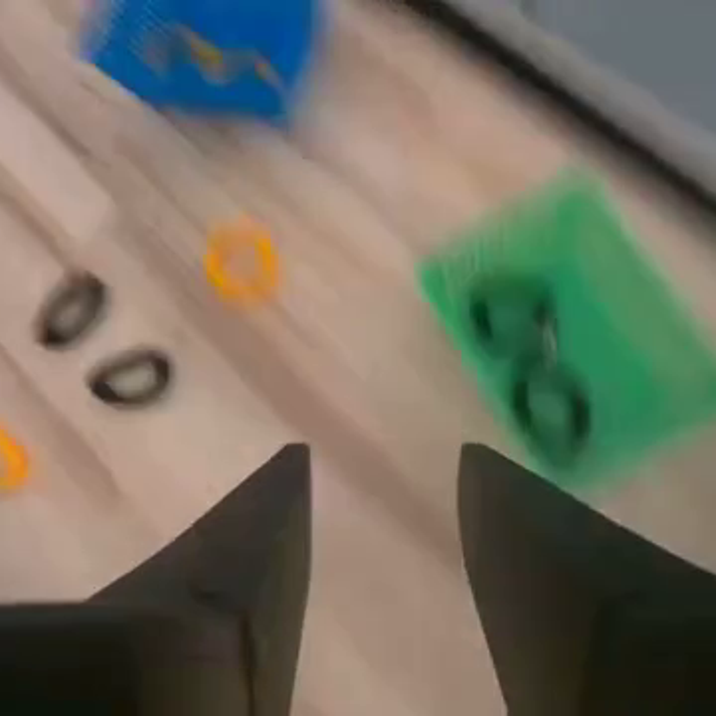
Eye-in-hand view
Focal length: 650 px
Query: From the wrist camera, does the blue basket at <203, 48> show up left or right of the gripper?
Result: left
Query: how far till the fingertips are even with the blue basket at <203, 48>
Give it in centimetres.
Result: about 42.2 centimetres
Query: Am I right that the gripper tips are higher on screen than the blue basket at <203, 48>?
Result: no
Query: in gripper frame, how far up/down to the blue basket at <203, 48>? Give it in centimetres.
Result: up by 10.5 centimetres
